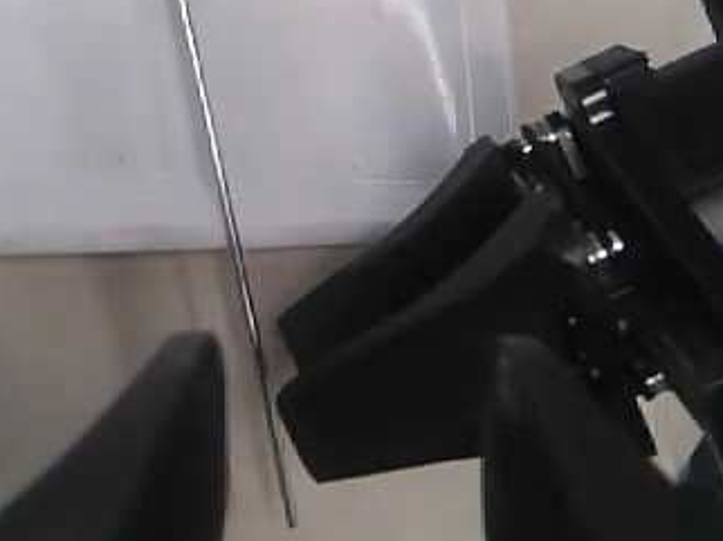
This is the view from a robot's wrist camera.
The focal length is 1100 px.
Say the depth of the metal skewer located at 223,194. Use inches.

10.6 inches

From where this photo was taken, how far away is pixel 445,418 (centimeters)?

22.2 centimeters

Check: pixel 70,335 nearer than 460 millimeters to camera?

yes

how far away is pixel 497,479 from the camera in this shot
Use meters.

0.126 meters

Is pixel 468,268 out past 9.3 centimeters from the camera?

yes

